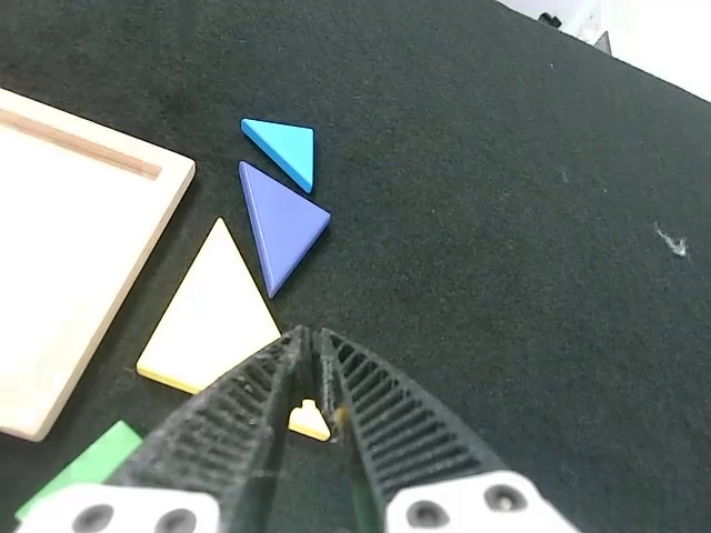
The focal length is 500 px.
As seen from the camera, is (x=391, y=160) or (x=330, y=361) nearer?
(x=330, y=361)

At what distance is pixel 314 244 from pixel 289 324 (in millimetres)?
39

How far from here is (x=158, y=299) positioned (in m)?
0.19

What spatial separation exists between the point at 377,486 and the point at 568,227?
0.710 ft

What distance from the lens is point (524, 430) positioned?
198 millimetres

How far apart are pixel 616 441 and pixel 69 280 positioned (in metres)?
0.22

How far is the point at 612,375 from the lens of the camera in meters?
0.22

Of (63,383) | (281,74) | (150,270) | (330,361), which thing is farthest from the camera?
(281,74)

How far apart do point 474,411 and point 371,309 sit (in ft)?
0.18

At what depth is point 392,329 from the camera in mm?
205

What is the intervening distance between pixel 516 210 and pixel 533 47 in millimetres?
145

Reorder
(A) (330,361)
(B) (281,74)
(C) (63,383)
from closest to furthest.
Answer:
(A) (330,361) → (C) (63,383) → (B) (281,74)

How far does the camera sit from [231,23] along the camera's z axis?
0.892 feet

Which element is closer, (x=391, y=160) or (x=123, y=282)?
(x=123, y=282)

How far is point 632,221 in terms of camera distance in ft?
0.90

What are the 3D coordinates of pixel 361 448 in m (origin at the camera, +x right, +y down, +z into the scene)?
(0.002, 0.033, 0.089)

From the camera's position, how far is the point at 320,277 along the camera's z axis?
208 millimetres

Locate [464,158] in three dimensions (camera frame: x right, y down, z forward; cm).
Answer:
(6.1, -5.3, 26.6)

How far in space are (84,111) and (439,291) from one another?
6.78 inches

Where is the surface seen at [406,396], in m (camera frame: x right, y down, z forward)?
(0.011, 0.028, 0.102)

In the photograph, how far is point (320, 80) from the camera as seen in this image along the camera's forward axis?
268mm

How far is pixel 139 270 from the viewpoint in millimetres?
191
